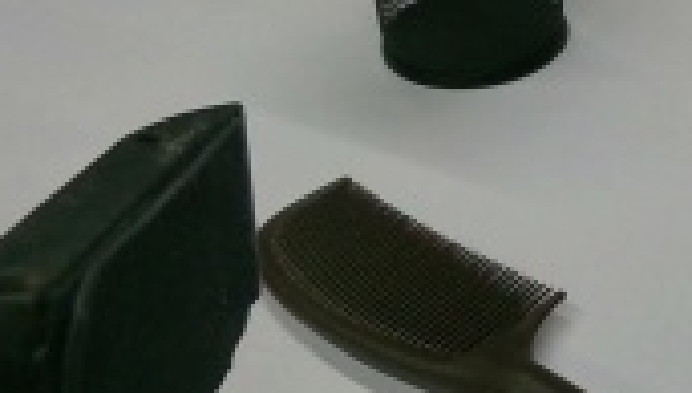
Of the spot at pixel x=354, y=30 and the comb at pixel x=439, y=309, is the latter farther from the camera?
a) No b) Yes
a)
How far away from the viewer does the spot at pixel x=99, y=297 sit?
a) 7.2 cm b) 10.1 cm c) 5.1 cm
a)
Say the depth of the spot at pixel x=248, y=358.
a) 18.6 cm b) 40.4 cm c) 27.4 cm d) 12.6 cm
c)
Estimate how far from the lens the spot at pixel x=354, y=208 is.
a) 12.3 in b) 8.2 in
a)
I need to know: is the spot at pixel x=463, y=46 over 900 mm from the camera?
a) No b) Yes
a)
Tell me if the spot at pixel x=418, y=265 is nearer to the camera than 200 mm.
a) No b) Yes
a)
